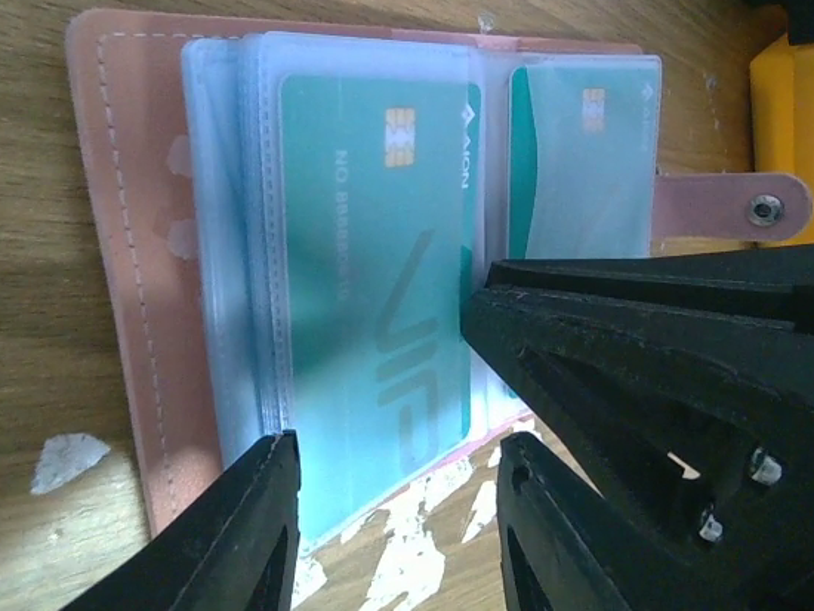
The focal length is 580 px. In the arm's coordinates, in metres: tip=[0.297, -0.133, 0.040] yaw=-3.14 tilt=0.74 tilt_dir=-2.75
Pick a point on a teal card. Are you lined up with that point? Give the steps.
Teal card: at (367, 286)
Going straight down, the gripper lands at: (326, 427)
Gap right in the picture ≈ 0.010 m
Gap up in the picture ≈ 0.026 m
Picture right, in the arm's axes = (cos(yaw), sin(yaw)) = (cos(-3.14), sin(-3.14)) = (-1.000, -0.002)
Picture up, in the arm's axes = (-sin(yaw), cos(yaw)) = (0.002, -1.000)
Move = gap right * picture right + gap up * picture up = 0.010 * (-1.000, -0.002) + 0.026 * (0.002, -1.000) = (-0.010, -0.026) m
New position = tip + move = (0.297, -0.133) + (-0.010, -0.026) = (0.287, -0.159) m
Distance to move = sqrt((-0.010)^2 + (-0.026)^2) = 0.028 m
Lined up (within 0.02 m)? 0.028 >= 0.02, so no
